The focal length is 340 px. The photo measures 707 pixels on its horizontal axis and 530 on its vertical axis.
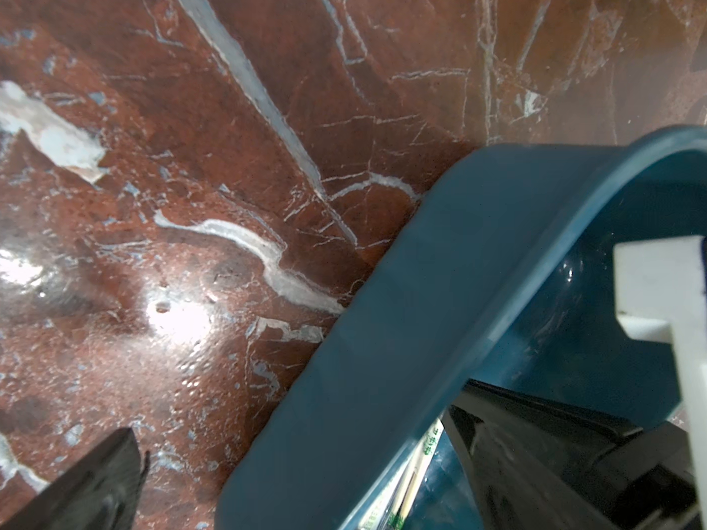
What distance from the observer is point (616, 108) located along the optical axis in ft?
0.619

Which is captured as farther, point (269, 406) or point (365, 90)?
point (269, 406)

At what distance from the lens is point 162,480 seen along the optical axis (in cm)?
13.7

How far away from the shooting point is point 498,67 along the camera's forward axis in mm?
143

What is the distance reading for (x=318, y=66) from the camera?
107mm

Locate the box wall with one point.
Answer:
(397, 346)

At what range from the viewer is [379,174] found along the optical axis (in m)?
0.134

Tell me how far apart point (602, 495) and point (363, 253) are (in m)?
0.108

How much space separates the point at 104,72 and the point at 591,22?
0.628 ft

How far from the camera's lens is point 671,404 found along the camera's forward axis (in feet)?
0.603

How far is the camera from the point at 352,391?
11.7 cm

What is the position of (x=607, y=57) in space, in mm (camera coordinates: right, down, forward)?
(115, -90, 172)

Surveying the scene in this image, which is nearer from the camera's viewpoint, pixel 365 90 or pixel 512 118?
pixel 365 90

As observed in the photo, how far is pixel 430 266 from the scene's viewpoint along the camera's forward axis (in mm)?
121

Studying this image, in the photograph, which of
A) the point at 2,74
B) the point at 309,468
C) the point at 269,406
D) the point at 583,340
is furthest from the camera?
the point at 583,340

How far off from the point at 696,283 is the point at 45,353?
197mm

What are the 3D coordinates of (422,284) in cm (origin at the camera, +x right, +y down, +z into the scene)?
(2.2, 0.6, 12.0)

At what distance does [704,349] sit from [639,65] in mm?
143
